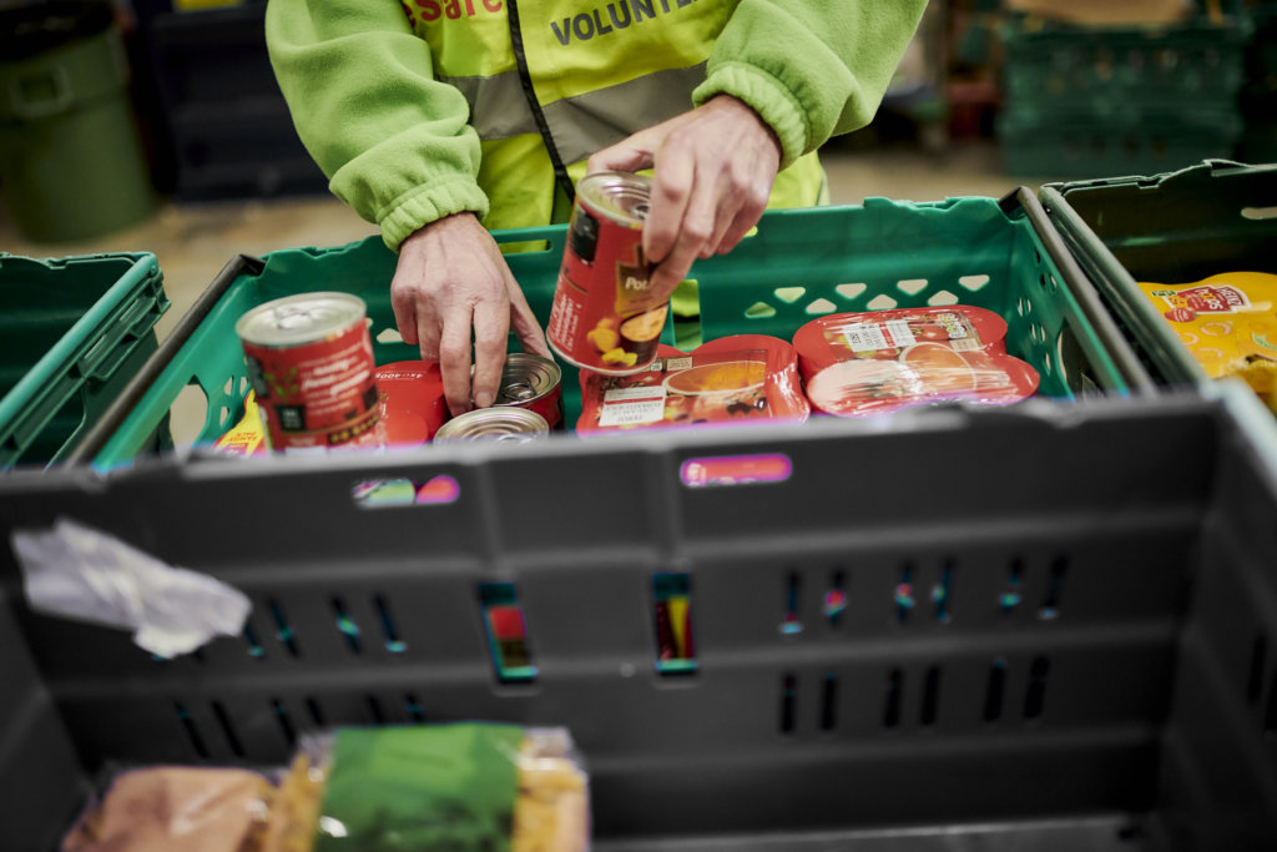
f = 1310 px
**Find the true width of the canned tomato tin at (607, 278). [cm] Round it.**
6 centimeters

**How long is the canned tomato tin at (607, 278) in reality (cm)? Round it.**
11 centimeters

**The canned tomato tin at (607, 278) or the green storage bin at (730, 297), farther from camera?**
The green storage bin

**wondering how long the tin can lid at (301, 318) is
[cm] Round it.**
7 centimeters

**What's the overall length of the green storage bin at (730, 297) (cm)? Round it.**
60 centimeters

